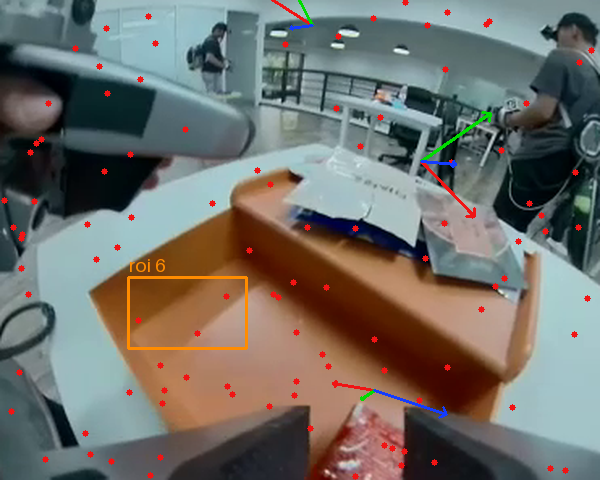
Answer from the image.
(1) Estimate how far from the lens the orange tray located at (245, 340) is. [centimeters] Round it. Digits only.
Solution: 17
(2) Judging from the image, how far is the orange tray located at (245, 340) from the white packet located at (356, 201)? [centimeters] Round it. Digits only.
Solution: 12
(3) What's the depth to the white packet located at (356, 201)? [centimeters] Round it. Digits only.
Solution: 16
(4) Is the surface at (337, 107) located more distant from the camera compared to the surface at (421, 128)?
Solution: yes
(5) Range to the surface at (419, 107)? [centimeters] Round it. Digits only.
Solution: 260
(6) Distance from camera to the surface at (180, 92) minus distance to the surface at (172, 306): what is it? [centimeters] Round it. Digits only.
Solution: -10
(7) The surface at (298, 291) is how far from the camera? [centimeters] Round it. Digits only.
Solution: 19
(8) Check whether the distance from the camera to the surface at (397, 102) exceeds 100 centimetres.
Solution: yes
